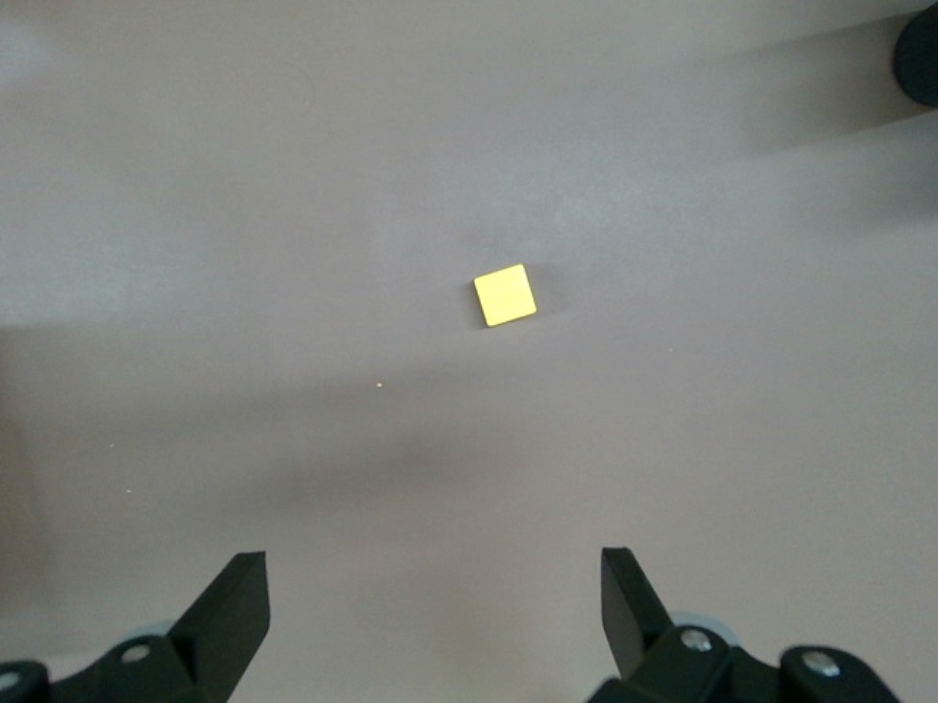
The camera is 59.6 centimetres above the work surface.
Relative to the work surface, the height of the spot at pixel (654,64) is 0.0 centimetres.
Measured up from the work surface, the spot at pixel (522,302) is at 3.5 centimetres.
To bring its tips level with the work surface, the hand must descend 44.2 centimetres.
